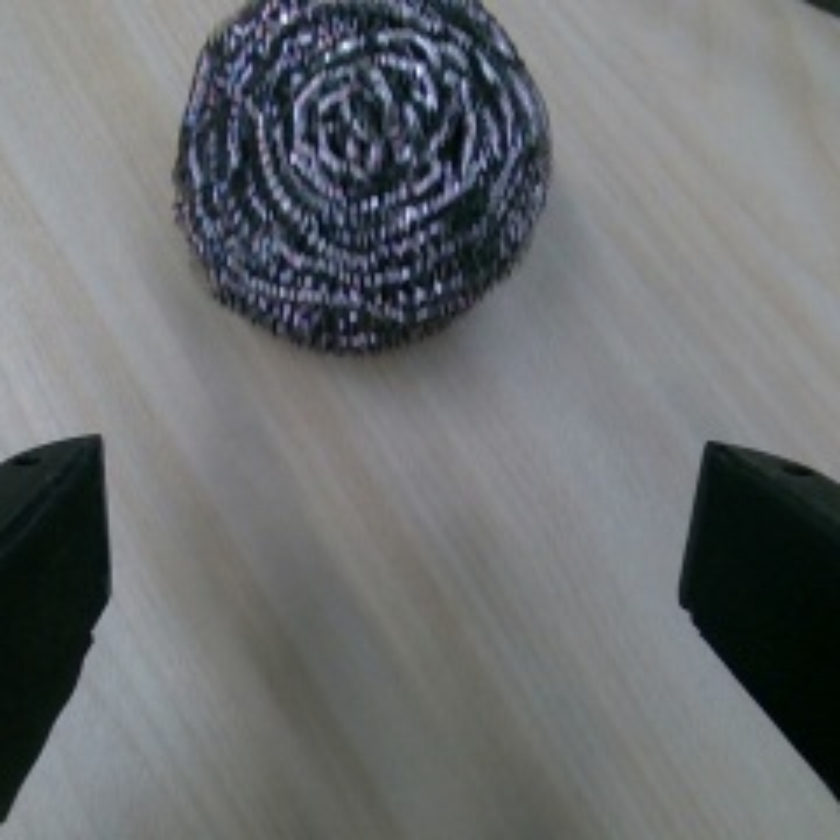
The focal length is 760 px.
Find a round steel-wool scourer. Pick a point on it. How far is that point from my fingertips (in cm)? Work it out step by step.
Where the fingertips would meet: at (380, 478), depth ≈ 11.2 cm
Round steel-wool scourer: at (362, 176), depth ≈ 11.0 cm
Forward = object depth − fingertip depth = 11.0 − 11.2 = -0.2 cm
Right of the fingertips ≈ -0.3 cm
Down from the fingertips ≈ -4.4 cm
Straight-line distance = √(forward² + right² + down²) = √((-0.2)² + (-0.3)² + (-4.4)²) = 4.4 cm
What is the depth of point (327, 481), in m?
0.141
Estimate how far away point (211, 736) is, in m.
0.135
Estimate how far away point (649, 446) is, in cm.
14.3
